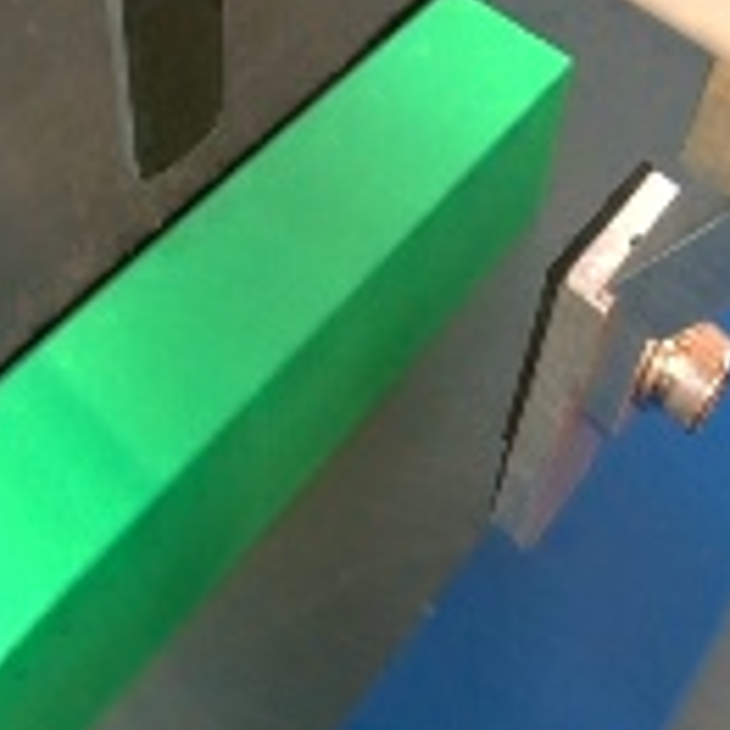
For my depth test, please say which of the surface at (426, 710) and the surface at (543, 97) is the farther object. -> That would be the surface at (543, 97).
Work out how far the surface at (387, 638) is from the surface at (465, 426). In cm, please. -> Straight line: 4.7 cm.
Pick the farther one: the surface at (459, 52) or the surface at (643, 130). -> The surface at (643, 130) is further.
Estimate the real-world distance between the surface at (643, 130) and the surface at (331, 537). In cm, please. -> roughly 14.5 cm
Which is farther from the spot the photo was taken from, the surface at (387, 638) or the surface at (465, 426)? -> The surface at (465, 426) is further.
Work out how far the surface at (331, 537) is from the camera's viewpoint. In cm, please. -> I'd say 19.1 cm.
